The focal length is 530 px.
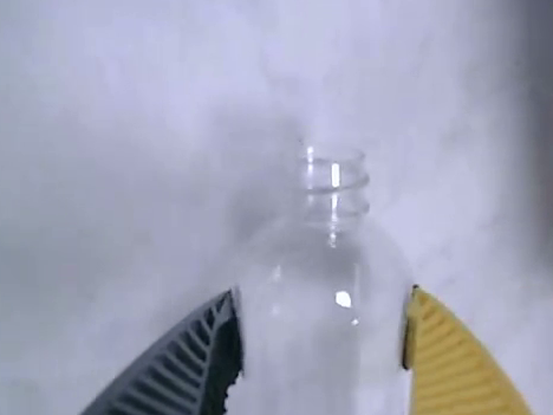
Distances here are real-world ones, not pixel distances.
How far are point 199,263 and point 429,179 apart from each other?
0.064 m

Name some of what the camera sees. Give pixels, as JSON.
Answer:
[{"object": "clear uncapped bottle", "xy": [327, 382]}]

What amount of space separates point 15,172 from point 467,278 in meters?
0.119

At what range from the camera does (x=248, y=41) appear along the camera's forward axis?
0.417ft

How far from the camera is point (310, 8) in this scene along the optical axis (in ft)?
0.408

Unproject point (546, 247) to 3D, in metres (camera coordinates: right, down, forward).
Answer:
(0.070, 0.010, 0.135)

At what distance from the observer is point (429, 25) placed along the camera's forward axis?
0.124 metres

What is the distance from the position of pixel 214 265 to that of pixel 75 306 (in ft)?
0.132

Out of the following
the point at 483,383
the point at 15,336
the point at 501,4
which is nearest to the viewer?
the point at 483,383

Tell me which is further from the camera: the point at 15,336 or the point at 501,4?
the point at 15,336

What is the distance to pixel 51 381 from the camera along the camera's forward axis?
154 mm

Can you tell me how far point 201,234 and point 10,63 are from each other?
0.060 meters

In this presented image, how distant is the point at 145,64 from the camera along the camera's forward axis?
0.130m

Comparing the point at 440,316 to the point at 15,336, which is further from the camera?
the point at 15,336

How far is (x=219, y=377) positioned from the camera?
105 millimetres

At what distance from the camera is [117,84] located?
0.131m

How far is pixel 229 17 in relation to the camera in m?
0.126

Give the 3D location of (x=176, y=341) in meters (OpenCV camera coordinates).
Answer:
(-0.020, 0.027, 0.109)
